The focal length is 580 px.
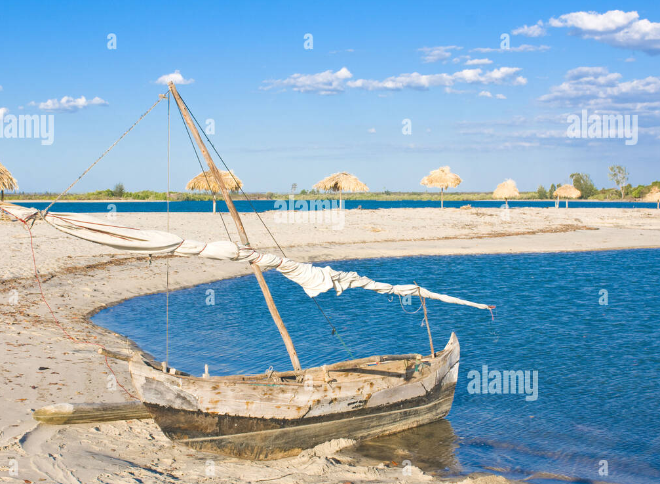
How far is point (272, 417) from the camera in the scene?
25.9ft

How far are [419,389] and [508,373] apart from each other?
13.7 ft

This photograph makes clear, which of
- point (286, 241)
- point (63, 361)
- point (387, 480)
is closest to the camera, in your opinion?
point (387, 480)

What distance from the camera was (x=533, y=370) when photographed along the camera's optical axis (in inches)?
512

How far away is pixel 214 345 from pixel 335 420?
675cm

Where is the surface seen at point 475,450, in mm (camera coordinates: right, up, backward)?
(2173, -3125, -8770)

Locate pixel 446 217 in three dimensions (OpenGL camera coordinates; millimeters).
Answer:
(8933, 1892, -45199)

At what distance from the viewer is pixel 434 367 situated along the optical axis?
9.55 m

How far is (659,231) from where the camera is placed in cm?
4636

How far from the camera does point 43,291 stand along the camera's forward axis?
55.4 feet

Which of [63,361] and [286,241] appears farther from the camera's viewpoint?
[286,241]

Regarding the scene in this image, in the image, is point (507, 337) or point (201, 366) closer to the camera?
point (201, 366)

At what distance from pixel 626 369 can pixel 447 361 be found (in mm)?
5629

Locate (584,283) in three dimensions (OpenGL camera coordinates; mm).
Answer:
(10777, -1765, -24991)

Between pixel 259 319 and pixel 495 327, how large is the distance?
699 centimetres

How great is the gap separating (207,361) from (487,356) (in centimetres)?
666

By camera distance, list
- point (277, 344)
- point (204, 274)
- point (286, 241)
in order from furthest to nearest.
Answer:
point (286, 241), point (204, 274), point (277, 344)

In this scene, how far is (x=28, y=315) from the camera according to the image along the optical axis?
1386cm

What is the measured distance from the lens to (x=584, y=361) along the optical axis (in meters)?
13.7

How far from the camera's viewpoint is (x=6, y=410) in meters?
8.01

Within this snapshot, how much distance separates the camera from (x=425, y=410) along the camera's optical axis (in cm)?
962

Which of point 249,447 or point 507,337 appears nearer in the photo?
point 249,447

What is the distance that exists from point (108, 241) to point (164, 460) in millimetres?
2849
